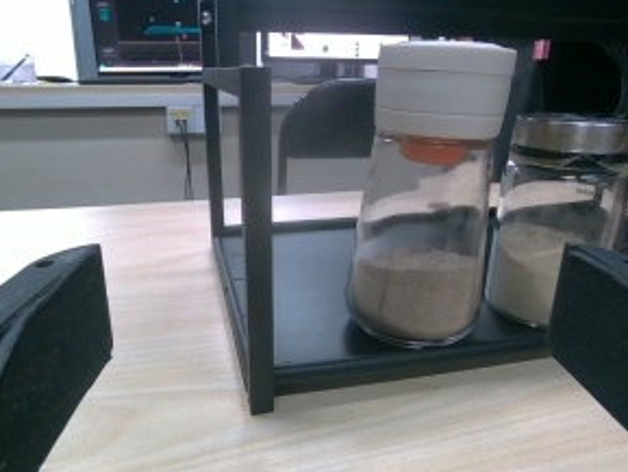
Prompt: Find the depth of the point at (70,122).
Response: The depth is 1.359 m.

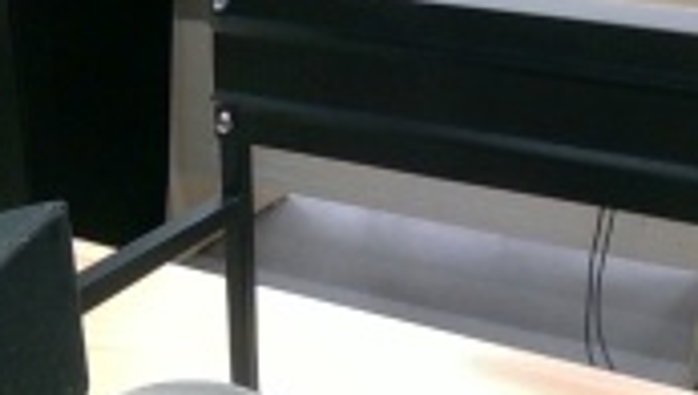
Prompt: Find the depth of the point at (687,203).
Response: The depth is 0.266 m.

